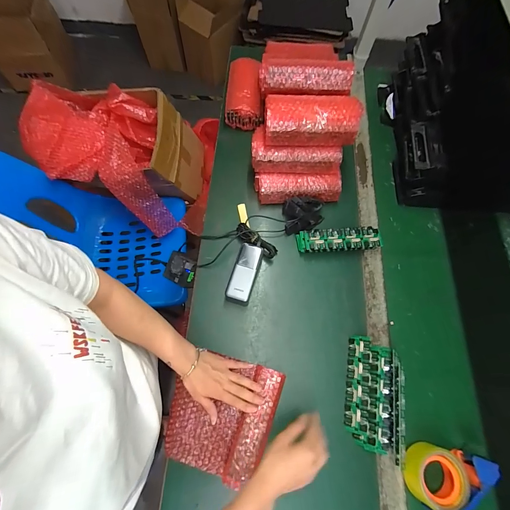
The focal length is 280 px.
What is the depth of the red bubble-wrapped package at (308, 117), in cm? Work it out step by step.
Edges: (264, 120), (361, 120)
Physical span ≈ 21.7 cm
Apparent span = 361 - 264 = 97 px
Distance = focal length · physical span / apparent span = 280 · 21.7 / 97 = 62.6 cm
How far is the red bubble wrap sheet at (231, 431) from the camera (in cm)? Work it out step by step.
Edges: (263, 366), (227, 487)
Physical span ≈ 24.2 cm
Apparent span = √((263 - 227)² + (487 - 366)²) = 126 px
Distance = focal length · physical span / apparent span = 280 · 24.2 / 126 = 53.8 cm
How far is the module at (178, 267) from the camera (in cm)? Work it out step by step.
Edges: (185, 253), (177, 284)
Physical span ≈ 7.8 cm
Apparent span = √((185 - 177)² + (284 - 253)²) = 32 px
Distance = focal length · physical span / apparent span = 280 · 7.8 / 32 = 68.2 cm
